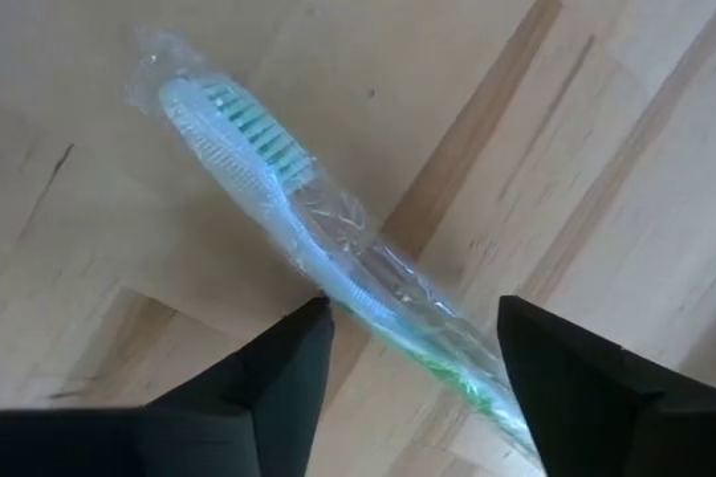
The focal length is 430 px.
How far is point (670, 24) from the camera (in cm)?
9.5
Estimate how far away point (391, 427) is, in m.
0.12
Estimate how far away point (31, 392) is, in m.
0.09
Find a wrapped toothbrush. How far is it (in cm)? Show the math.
Location: (305, 227)
Opposite edges: (310, 278), (367, 223)
Size in pixels = √((367 - 310)² + (278 - 223)²) = 79 px
True size ≈ 1.8 cm
Distance = focal length × true size / size in pixels = 430 × 1.8 / 79 = 9.8 cm
